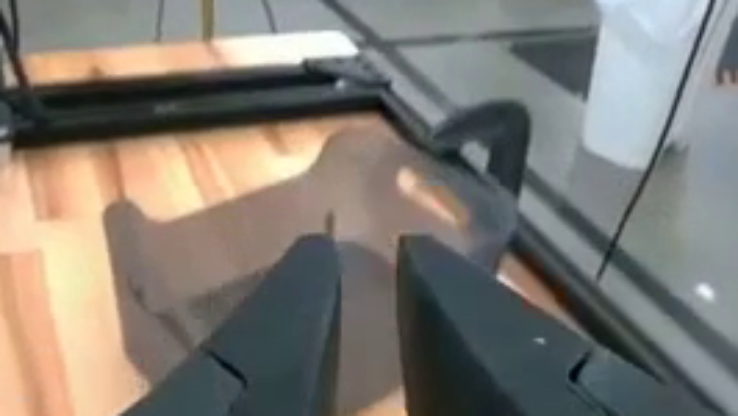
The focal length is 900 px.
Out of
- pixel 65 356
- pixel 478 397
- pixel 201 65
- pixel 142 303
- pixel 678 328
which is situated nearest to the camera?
pixel 478 397

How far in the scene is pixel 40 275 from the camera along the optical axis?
1.750 feet

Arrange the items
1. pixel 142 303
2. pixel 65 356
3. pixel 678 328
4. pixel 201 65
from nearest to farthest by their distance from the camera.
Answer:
pixel 142 303 < pixel 65 356 < pixel 201 65 < pixel 678 328

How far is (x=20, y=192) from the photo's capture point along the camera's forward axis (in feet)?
1.994

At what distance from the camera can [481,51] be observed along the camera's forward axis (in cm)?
304.6

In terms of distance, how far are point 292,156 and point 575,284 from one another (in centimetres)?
24.0

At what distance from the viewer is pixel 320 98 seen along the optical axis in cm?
75.0

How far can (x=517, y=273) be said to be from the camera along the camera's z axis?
0.595m

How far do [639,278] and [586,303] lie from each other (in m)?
1.578

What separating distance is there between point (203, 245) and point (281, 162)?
0.611ft

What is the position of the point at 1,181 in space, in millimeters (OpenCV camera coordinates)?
(-260, -19, 614)

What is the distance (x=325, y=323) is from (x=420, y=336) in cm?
1.9

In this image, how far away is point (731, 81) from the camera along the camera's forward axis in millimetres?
3086

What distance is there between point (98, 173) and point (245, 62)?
0.214 metres

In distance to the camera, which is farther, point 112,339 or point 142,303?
point 112,339

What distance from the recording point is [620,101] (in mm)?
2393

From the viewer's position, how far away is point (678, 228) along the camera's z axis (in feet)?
7.431

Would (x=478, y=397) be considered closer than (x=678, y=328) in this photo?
Yes

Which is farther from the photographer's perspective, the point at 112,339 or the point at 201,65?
the point at 201,65

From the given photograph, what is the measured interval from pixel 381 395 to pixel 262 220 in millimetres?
135

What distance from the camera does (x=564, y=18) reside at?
3408 millimetres

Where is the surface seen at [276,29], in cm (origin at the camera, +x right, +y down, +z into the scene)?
(-32.4, -61.7, 302.8)

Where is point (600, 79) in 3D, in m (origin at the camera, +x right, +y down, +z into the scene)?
(0.613, -0.351, 2.437)
